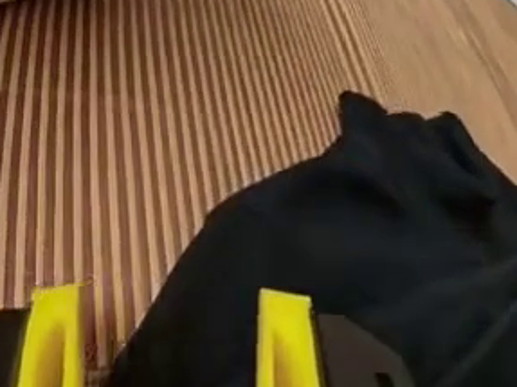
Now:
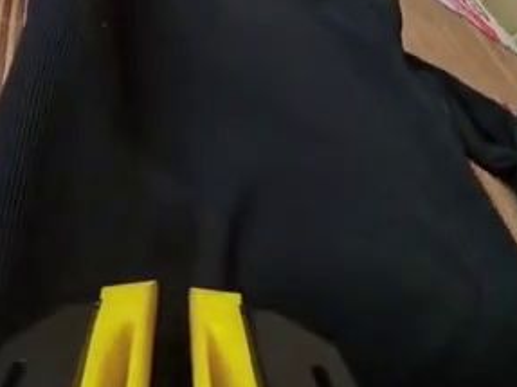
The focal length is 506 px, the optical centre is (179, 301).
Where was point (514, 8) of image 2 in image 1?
out of view
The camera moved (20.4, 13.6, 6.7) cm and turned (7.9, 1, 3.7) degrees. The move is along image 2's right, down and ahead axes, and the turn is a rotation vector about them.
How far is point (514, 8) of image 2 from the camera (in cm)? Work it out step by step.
Match in image 1: out of view, so can't triangulate
Depth by eye ~ 202.0 cm
